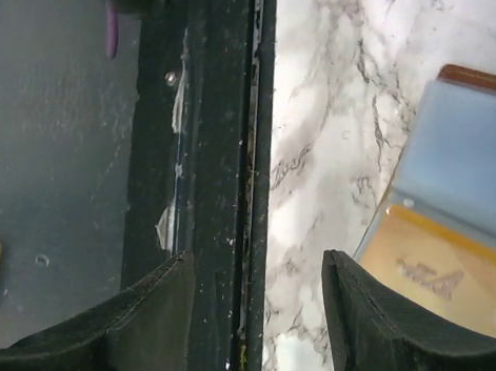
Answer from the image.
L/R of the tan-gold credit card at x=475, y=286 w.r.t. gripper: right
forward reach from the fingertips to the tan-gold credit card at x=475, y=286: 1.8 cm
